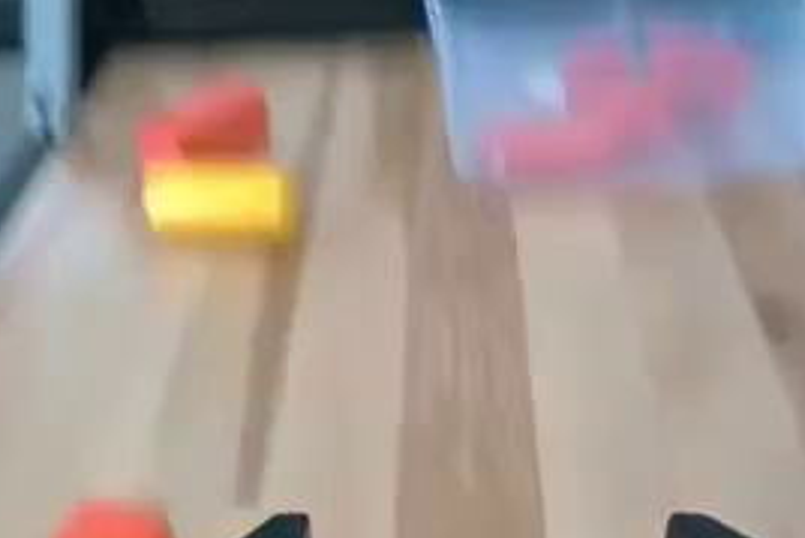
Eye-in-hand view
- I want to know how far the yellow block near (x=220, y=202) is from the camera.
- 41 centimetres.
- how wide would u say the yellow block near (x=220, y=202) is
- 3 centimetres.
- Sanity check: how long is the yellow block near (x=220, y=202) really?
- 6 centimetres.
